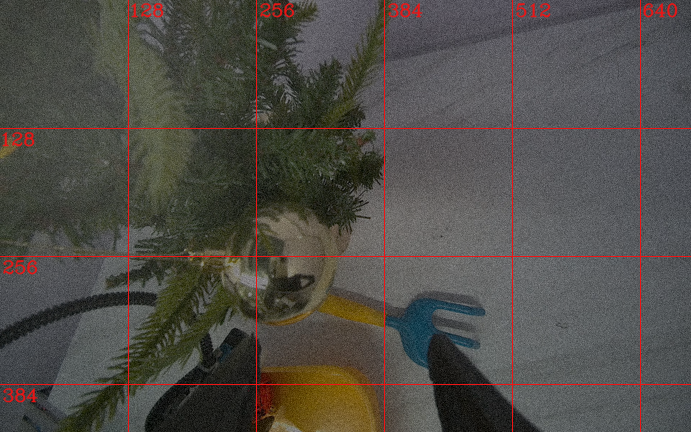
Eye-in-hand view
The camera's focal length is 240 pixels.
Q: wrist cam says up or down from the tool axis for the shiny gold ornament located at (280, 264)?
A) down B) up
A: B) up
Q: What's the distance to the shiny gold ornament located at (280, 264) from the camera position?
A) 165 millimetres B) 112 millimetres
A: B) 112 millimetres
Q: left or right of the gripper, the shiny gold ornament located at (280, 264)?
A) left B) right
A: A) left
